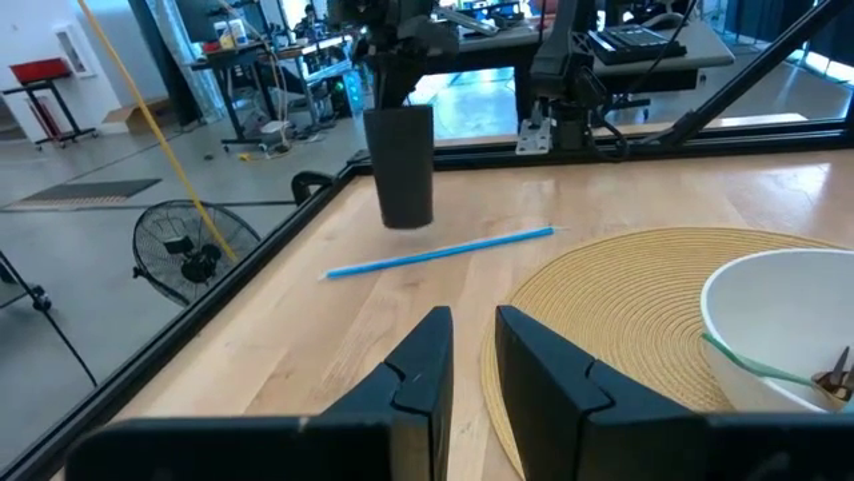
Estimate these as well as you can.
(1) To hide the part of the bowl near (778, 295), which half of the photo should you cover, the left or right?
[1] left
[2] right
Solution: 2
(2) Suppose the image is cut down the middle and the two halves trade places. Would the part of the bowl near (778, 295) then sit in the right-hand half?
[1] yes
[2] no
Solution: 2
